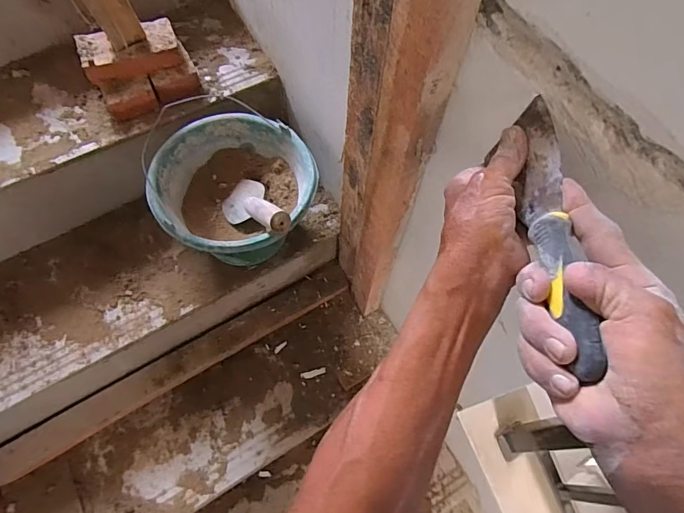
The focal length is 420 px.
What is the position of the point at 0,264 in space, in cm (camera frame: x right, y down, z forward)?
(-64.0, 1.4, 75.9)

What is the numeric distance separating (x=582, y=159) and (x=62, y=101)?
0.823m

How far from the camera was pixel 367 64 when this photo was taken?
42.7 centimetres

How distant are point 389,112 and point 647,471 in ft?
1.149

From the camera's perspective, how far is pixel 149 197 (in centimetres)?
64.5

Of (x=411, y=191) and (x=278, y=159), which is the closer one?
(x=411, y=191)

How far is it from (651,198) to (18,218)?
2.923ft

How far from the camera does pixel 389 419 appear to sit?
0.918ft

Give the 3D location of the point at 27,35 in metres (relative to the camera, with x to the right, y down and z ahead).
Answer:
(-0.585, -0.411, 0.732)

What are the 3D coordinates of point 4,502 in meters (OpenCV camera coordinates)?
(-0.590, 0.428, 0.732)

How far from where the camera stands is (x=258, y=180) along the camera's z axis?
0.771 m

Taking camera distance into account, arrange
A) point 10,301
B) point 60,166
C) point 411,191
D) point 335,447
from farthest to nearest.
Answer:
point 10,301, point 60,166, point 411,191, point 335,447

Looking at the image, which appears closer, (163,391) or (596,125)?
(596,125)

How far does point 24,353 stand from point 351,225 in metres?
0.601

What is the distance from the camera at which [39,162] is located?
66.7 cm

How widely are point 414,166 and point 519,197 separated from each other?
0.546 feet

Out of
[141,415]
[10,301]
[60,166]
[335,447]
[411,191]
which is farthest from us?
[141,415]

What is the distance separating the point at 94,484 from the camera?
77.4 centimetres

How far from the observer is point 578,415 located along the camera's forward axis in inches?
9.67

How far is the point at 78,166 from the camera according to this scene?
699 millimetres

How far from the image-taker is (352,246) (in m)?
0.762

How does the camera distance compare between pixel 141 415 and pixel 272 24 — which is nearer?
pixel 272 24

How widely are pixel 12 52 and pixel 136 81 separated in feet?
0.915
